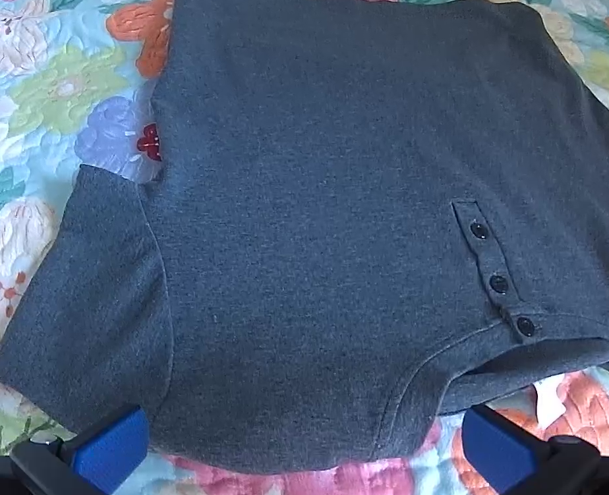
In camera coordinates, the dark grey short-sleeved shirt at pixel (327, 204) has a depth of 31.7 centimeters.
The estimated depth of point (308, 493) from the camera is 22.2 centimeters.
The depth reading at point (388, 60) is 40.3 centimeters.
